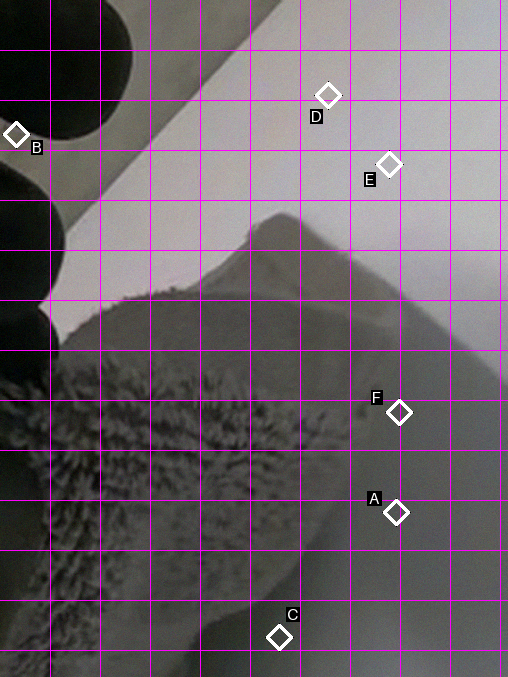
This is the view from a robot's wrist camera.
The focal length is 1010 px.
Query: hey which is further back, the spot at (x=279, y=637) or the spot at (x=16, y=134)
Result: the spot at (x=16, y=134)
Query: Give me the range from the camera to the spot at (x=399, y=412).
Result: roughly 32.5 centimetres
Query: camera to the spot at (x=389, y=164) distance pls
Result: roughly 42.6 centimetres
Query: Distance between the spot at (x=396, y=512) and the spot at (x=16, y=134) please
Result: roughly 43.8 centimetres
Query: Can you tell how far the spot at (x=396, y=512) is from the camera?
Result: roughly 29.8 centimetres
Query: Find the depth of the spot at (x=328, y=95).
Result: roughly 51.2 centimetres
